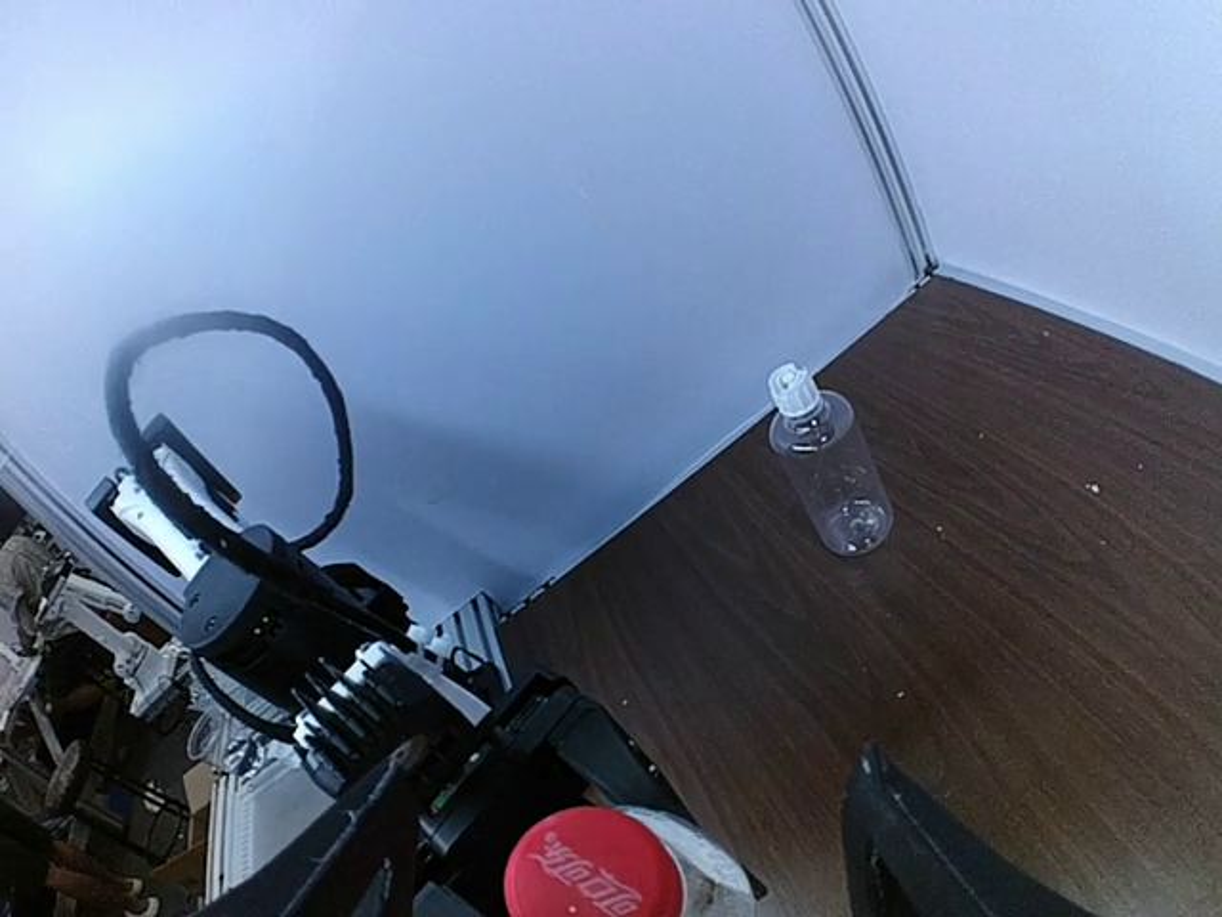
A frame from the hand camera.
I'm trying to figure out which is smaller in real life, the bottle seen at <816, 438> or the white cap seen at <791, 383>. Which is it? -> The white cap.
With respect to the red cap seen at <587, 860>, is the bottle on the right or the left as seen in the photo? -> Right.
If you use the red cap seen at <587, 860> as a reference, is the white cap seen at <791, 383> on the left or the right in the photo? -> Right.
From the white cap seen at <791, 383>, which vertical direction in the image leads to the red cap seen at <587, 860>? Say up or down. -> Down.
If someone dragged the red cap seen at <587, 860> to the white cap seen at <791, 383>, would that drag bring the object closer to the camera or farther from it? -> Farther.
